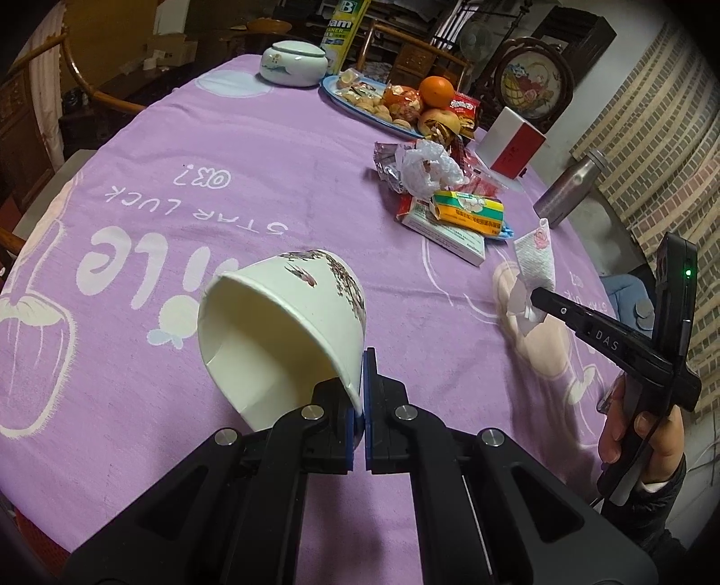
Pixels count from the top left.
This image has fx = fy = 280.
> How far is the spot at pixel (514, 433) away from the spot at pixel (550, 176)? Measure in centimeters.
176.1 cm.
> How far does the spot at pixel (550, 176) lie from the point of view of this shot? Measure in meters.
1.337 m.
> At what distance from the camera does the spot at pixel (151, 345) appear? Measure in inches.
5.5 in.
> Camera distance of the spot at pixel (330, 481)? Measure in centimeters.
13.7 cm.
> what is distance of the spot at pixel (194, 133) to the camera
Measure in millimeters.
254 mm.
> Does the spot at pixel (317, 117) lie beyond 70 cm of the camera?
No.
